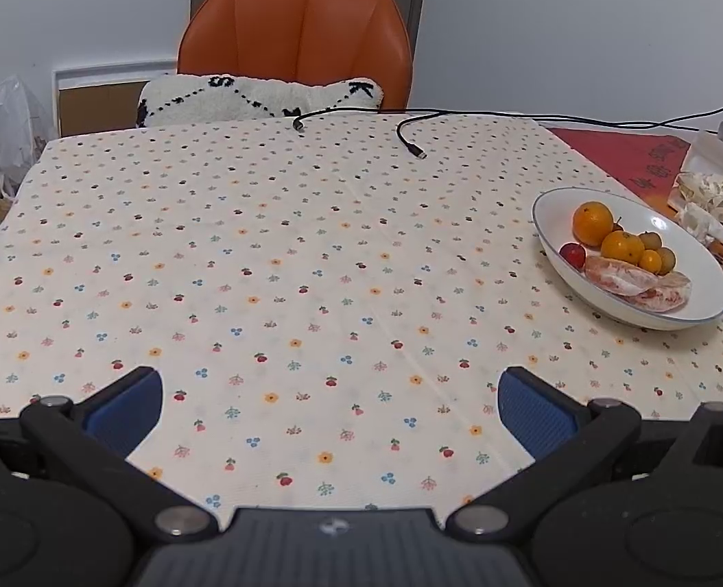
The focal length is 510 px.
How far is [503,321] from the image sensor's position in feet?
1.220

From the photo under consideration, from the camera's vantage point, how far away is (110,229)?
1.286ft

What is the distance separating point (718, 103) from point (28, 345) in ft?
3.967

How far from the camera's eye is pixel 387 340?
0.341 metres

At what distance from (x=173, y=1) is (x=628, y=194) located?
1.560 metres

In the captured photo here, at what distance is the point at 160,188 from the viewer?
45.7 cm

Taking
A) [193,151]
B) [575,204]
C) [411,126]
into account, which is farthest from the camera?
[411,126]

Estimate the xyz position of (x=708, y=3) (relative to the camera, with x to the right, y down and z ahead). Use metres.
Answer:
(0.764, -0.597, 0.776)

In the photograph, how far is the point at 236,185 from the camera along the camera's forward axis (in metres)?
0.477

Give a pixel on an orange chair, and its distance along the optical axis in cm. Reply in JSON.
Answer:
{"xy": [296, 40], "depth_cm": 97.8}

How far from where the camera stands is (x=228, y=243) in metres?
0.401

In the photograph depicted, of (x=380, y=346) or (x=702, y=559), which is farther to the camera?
(x=380, y=346)

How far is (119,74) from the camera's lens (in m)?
1.489

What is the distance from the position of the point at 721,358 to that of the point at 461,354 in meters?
0.252

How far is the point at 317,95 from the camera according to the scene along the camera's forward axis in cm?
93.1

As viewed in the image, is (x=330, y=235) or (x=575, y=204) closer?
(x=330, y=235)

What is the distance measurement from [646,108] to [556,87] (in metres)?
0.321

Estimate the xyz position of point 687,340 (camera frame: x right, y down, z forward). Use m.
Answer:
(0.285, 0.047, 0.379)
